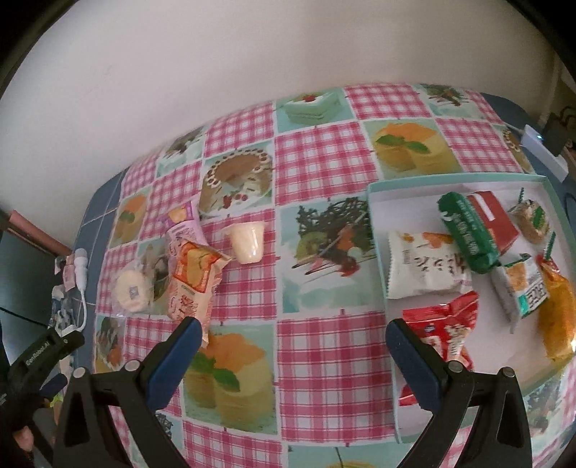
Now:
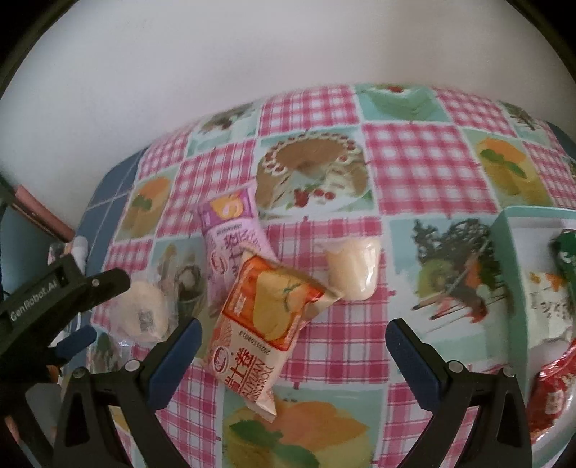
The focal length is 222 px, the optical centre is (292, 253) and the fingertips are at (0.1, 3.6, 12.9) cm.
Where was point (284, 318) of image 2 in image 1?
[200, 273]
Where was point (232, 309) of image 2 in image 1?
[177, 273]
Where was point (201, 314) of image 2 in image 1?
[168, 286]
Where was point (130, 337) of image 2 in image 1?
[124, 309]
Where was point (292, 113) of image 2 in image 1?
[227, 135]
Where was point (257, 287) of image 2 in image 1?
[187, 258]
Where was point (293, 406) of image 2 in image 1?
[219, 338]
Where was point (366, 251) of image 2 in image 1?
[248, 230]
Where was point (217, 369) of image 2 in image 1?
[172, 311]
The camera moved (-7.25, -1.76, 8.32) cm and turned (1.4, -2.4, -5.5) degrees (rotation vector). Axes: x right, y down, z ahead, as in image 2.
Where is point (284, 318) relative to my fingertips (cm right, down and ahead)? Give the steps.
In image 1: (200, 273)
Lens distortion: too large to triangulate
Estimated depth ~ 10.7 cm
Right of the camera = (x - centre x) * depth / focal length = (284 - 292) * 10.7 / 222 = -0.4 cm
Down from the camera = (y - centre y) * depth / focal length = (318 - 253) * 10.7 / 222 = 3.1 cm
From the fingertips = (right, down, depth) - fingertips = (-0.4, 3.1, 10.7) - (0.1, 3.6, 12.9) = (-0.5, -0.5, -2.2) cm
Is that point where the fingertips would close? yes
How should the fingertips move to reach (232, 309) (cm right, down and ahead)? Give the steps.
In image 1: (177, 273)
Lens distortion: too large to triangulate
Estimated depth ~ 11.7 cm
Right of the camera ~ -3.3 cm
Down from the camera ~ 3.1 cm
From the fingertips = (right, down, depth) - fingertips = (-3.3, 3.1, 11.7) - (0.1, 3.6, 12.9) = (-3.4, -0.5, -1.2) cm
Is that point where the fingertips would close? maybe
